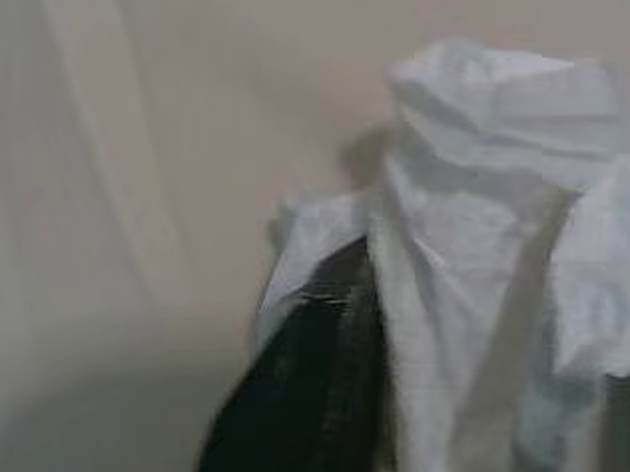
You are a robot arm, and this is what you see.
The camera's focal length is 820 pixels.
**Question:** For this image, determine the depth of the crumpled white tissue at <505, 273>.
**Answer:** 9.2 cm

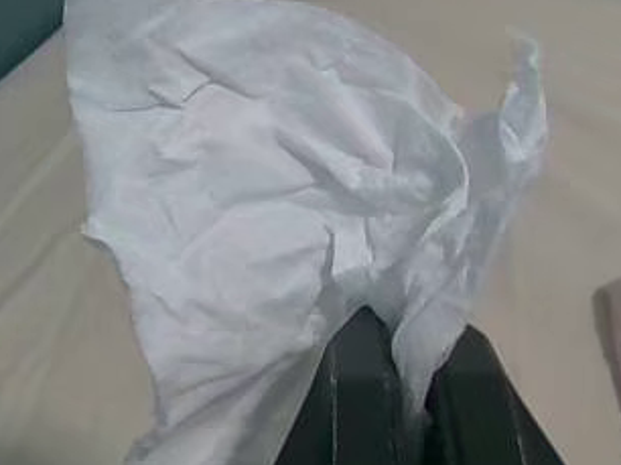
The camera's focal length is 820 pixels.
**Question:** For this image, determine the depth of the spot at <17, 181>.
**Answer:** 52.2 cm

